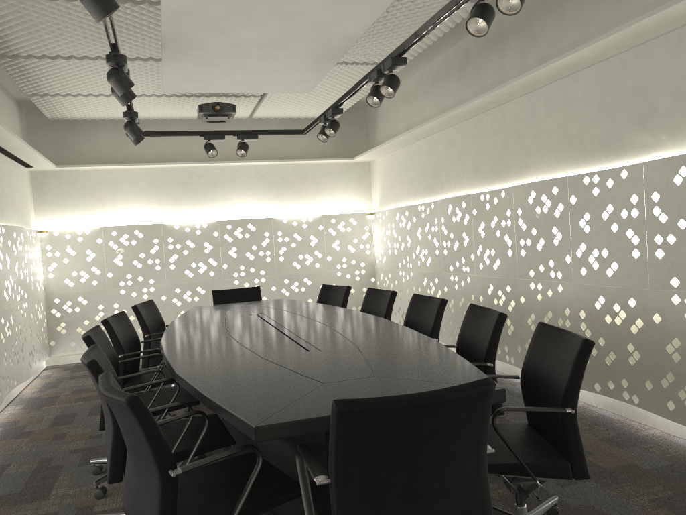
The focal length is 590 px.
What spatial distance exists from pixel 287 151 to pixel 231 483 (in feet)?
17.7

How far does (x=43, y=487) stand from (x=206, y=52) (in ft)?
7.70

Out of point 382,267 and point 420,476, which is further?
point 382,267

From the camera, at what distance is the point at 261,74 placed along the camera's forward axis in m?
3.62

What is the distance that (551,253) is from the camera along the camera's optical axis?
3.83m

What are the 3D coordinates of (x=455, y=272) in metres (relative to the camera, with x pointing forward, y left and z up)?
(5.15, -0.97, -0.13)

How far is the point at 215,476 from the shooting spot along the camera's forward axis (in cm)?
190

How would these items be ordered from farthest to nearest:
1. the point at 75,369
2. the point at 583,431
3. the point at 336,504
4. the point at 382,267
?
the point at 382,267, the point at 75,369, the point at 583,431, the point at 336,504

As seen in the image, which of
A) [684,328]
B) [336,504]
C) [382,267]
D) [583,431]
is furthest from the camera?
[382,267]

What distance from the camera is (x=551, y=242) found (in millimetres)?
3815

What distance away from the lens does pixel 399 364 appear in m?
2.14

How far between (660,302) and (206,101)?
166 inches

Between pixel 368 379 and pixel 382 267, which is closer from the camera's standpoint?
pixel 368 379

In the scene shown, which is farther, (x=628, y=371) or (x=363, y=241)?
(x=363, y=241)

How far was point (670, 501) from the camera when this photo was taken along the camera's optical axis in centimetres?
235

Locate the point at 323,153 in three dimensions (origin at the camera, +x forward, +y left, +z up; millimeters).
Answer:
(7000, 225, 1220)

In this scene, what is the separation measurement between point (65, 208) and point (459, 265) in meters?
4.11

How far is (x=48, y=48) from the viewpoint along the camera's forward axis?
12.9 ft

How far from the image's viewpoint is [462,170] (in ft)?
16.4

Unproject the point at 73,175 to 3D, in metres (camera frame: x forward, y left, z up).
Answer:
(6.23, 2.83, 0.86)

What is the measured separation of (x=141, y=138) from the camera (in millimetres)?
4209

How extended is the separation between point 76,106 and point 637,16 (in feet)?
15.2

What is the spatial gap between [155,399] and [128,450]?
1.28 metres
